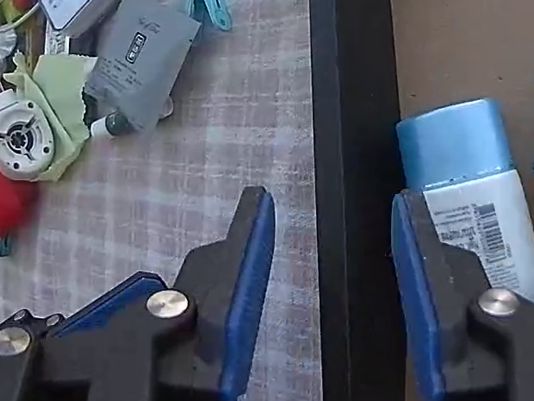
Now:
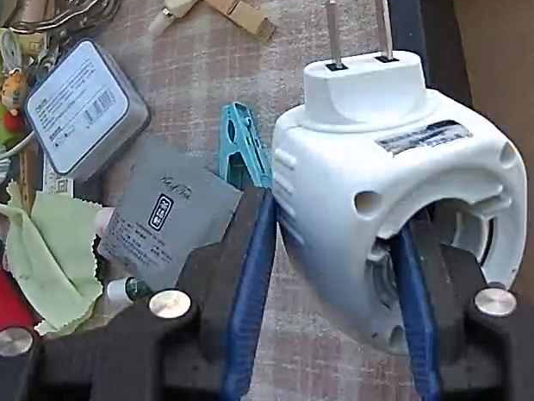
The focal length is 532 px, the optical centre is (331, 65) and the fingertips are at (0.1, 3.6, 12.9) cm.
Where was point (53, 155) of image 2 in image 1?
[52, 16]
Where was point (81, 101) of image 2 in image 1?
out of view
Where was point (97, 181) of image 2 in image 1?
[90, 38]
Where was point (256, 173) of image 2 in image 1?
[213, 9]
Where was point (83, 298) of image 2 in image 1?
[73, 142]
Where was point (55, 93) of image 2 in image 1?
out of view
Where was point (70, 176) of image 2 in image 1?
[66, 32]
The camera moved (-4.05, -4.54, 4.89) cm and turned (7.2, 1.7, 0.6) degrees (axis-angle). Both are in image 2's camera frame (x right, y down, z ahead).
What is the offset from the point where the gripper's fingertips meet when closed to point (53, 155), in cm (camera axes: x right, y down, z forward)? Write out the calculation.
In image 1: (52, 16)
Lens distortion: too large to triangulate
Depth by eye ≈ 28.7 cm
Right of the camera ≈ -16.8 cm
Down from the camera ≈ 5.5 cm
From the fingertips = (right, down, depth) - fingertips = (-16.8, 5.5, 28.7) - (0.1, 3.6, 12.9) = (-16.9, 1.9, 15.8) cm
Between the fingers? no
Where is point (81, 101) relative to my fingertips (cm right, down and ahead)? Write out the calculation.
In image 1: out of view, so can't triangulate
Depth by eye ≈ 29.6 cm
Right of the camera ≈ -15.1 cm
Down from the camera ≈ 2.2 cm
From the fingertips = (right, down, depth) - fingertips = (-15.1, 2.2, 29.6) - (0.1, 3.6, 12.9) = (-15.2, -1.4, 16.7) cm
Between the fingers? no
